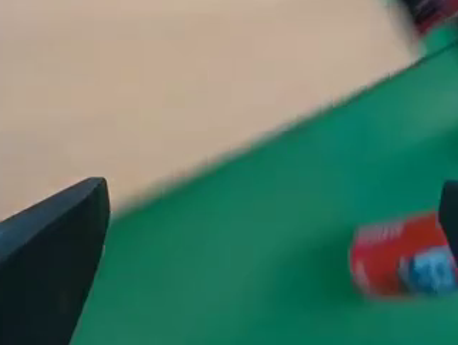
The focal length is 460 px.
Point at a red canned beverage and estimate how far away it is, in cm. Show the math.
Position in the image: (403, 261)
Opposite edges: (396, 221), (411, 292)
Size in the image = sqrt((411 - 396)^2 + (292 - 221)^2) = 73 px
Physical size: about 5.7 cm
Distance = focal length * physical size / size in the image = 460 * 5.7 / 73 = 35.9 cm
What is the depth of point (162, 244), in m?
0.32
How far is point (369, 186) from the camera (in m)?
0.45
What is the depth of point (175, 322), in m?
0.30
